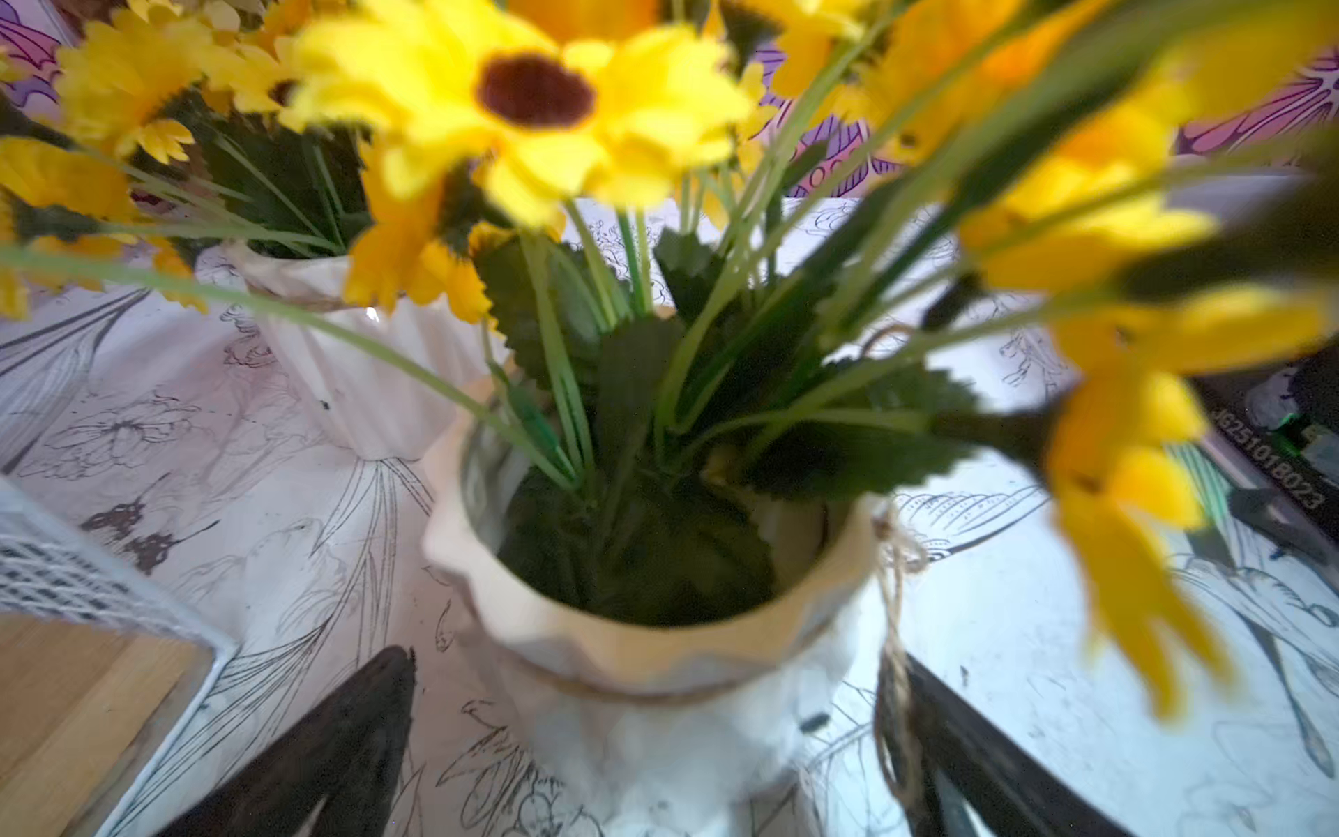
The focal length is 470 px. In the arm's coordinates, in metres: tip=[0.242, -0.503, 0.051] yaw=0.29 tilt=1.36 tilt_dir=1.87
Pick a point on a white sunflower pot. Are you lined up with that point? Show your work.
White sunflower pot: pixel (379, 413)
Where the gripper would land if it went straight down: (658, 748)
Error right in the image ≈ -0.105 m
Error up in the image ≈ 0.097 m
Image right, in the arm's axes = (cos(yaw), sin(yaw)) = (cos(0.29), sin(0.29)) = (0.958, 0.286)
Image up, in the arm's axes = (-sin(yaw), cos(yaw)) = (-0.286, 0.958)
Move = error right × image right + error up × image up = -0.105 × (0.958, 0.286) + 0.097 × (-0.286, 0.958) = (-0.128, 0.063) m
Target = tip + move = (0.242, -0.503) + (-0.128, 0.063) = (0.114, -0.440) m
Distance to move = √((-0.128)² + 0.063²) = 0.143 m
Lined up (within 0.02 m)? 0.143 ≥ 0.02, so no
